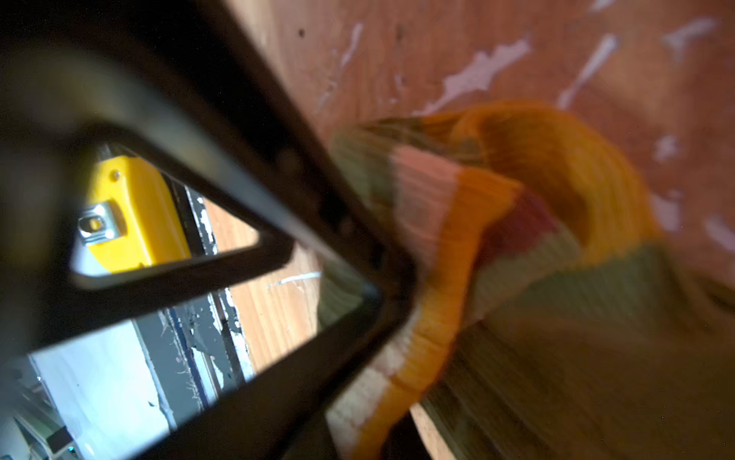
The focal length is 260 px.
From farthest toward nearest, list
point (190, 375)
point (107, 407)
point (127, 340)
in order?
1. point (107, 407)
2. point (127, 340)
3. point (190, 375)

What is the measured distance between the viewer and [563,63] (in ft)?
0.197

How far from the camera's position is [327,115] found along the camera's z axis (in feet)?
0.290

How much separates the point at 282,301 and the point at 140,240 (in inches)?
3.00

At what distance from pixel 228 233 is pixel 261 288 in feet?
0.097

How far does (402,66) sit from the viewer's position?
0.245 ft

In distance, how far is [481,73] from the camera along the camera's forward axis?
0.067 m

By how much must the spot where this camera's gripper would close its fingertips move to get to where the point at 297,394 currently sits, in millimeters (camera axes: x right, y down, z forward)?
(-8, -26, -56)

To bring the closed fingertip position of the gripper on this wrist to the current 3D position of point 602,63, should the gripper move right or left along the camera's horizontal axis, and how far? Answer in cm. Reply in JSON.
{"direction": "right", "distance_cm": 5.6}

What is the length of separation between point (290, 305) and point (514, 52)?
0.118 meters

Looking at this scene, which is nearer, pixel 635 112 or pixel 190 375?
pixel 635 112

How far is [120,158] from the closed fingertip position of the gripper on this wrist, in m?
0.141

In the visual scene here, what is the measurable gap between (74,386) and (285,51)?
0.491 meters

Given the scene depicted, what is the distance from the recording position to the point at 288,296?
119 mm

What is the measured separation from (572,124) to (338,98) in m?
0.064

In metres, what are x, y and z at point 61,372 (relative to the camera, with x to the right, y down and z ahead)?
(-0.395, 0.187, 0.341)

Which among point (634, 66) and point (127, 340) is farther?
point (127, 340)

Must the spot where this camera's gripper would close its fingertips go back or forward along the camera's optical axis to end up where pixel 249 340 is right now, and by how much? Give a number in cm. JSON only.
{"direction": "forward", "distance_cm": 4.6}

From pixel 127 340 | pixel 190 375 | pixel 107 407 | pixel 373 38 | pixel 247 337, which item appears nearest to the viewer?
pixel 373 38

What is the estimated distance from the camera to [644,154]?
2.30 inches

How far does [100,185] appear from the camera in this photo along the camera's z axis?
0.414 feet

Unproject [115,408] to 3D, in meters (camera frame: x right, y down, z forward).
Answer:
(-0.264, 0.189, 0.279)

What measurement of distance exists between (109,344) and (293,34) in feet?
0.997

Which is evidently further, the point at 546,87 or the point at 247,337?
the point at 247,337

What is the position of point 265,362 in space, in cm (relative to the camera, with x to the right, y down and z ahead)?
(-5.1, 7.1, 14.0)

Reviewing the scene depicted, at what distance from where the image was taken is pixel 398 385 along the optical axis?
0.195ft

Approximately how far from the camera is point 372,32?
0.249ft
